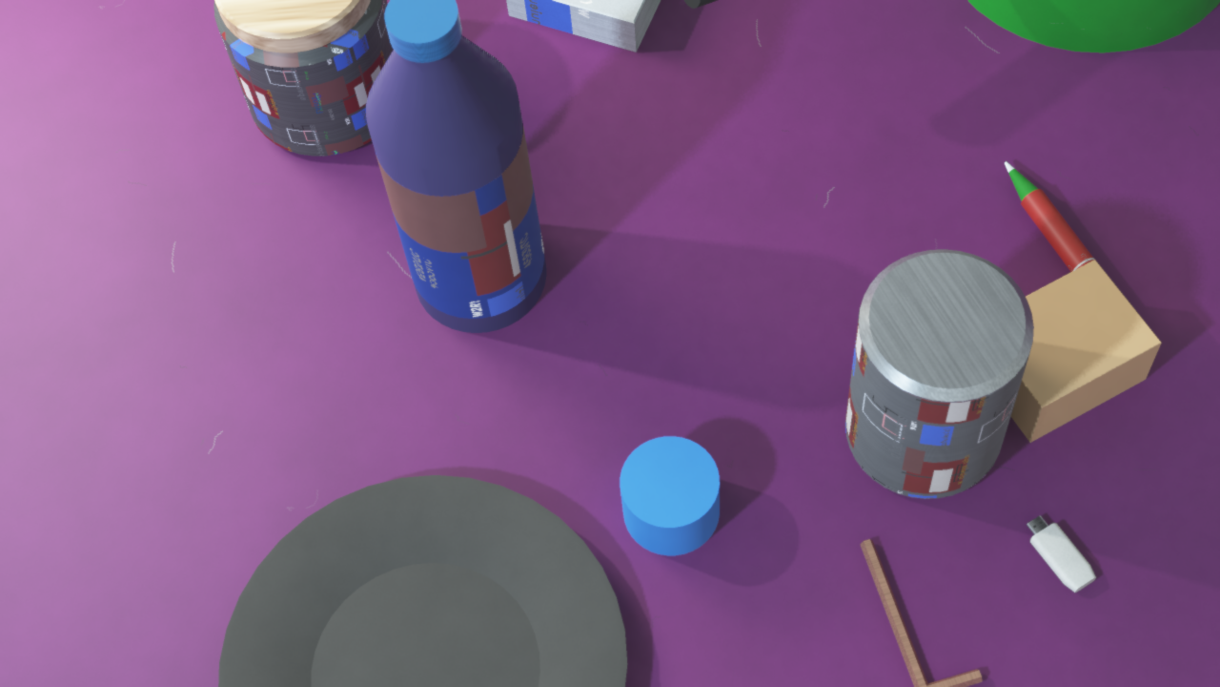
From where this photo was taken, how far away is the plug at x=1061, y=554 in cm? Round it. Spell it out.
eighty-six centimetres
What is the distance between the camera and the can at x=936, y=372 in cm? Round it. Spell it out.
seventy-nine centimetres
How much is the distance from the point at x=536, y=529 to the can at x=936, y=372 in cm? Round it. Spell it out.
twenty centimetres
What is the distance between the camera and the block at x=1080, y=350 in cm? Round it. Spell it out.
eighty-seven centimetres
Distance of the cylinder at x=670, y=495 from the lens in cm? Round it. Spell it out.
eighty-five centimetres
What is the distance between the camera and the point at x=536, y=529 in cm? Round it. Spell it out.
eighty-seven centimetres
